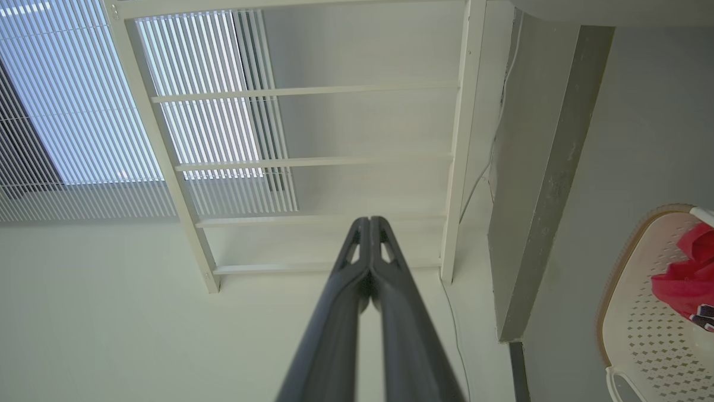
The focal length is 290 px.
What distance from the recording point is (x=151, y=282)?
3.670ft

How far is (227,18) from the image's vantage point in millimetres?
770

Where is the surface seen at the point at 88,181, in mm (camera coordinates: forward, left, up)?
(1183, 1117, 83)

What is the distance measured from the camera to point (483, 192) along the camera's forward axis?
1.128 m

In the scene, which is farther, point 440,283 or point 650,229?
point 440,283

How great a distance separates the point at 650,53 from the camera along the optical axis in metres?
0.465

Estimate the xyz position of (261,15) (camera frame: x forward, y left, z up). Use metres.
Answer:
(0.766, 0.255, 0.496)

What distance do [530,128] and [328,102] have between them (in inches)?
24.84

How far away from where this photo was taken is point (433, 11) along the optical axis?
0.874 m

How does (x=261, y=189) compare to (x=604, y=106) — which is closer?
(x=604, y=106)

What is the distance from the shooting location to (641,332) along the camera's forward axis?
1.379 ft

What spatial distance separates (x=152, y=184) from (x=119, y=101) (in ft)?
1.073

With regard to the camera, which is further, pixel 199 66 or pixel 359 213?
pixel 359 213

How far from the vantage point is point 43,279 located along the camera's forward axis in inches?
45.31

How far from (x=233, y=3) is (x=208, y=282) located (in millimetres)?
897

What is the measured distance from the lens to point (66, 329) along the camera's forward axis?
3.530 ft

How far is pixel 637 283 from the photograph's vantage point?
0.396m

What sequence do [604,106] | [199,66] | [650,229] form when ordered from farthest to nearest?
[199,66] > [604,106] > [650,229]

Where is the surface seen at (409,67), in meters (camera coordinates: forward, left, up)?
(0.951, -0.175, 0.441)

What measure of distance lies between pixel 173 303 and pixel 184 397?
0.324m

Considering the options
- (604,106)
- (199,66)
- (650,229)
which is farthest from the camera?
(199,66)

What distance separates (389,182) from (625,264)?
0.788 metres

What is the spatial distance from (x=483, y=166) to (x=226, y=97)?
888 mm
